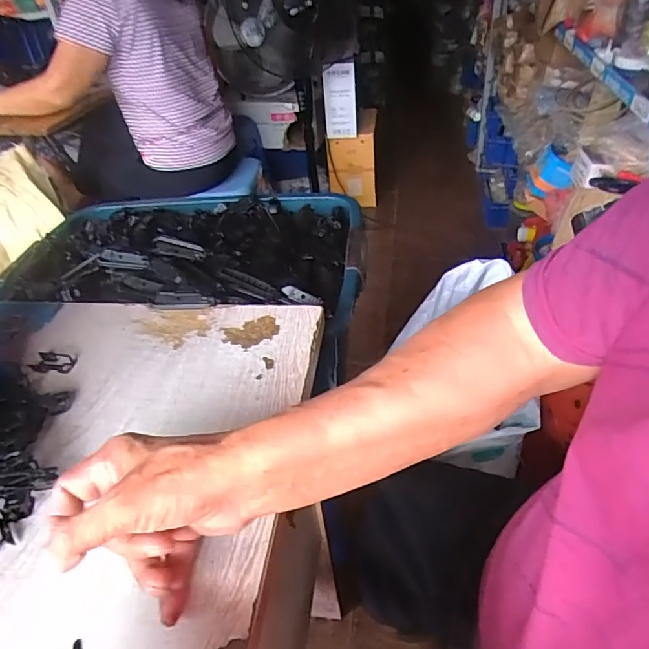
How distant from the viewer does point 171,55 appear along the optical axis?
137.0 cm

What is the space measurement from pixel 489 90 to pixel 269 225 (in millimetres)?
1994

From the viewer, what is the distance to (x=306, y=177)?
2.49 m

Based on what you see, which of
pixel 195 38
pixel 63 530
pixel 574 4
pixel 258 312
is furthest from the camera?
pixel 195 38

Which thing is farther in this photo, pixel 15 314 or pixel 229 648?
pixel 15 314

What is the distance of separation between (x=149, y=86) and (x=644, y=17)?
46.20 inches

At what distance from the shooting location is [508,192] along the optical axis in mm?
2096

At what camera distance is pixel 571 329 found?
0.30 meters

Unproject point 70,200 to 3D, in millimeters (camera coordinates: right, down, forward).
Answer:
(-933, -455, 1864)

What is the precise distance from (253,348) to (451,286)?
0.45 meters

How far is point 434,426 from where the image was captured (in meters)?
0.32

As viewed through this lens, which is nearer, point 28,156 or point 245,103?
point 28,156

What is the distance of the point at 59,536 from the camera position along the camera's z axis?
276 mm

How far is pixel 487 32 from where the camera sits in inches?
85.53

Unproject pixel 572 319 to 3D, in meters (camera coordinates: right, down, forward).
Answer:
(0.154, -0.003, 0.303)

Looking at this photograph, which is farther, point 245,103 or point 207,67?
point 245,103

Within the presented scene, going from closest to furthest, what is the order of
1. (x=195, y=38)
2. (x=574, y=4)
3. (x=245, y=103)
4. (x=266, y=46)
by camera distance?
(x=574, y=4)
(x=195, y=38)
(x=266, y=46)
(x=245, y=103)

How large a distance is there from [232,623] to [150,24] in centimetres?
146.2

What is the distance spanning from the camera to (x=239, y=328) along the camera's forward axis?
1.778ft

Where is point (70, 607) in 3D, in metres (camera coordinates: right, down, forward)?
(-0.170, 0.190, 0.342)

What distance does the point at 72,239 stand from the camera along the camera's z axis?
80.3cm

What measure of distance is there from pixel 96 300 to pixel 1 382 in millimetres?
164

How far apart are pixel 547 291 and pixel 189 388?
0.33m
